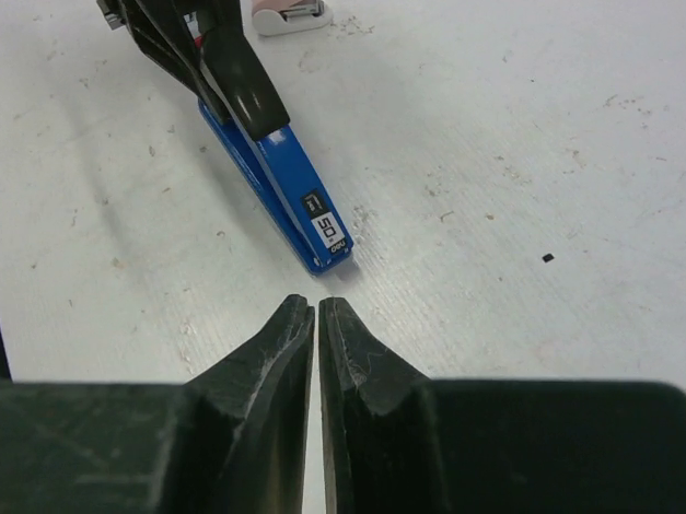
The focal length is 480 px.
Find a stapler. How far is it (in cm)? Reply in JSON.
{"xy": [279, 15], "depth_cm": 39.1}
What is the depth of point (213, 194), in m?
0.356
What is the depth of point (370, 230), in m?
0.322
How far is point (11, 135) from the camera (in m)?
0.419
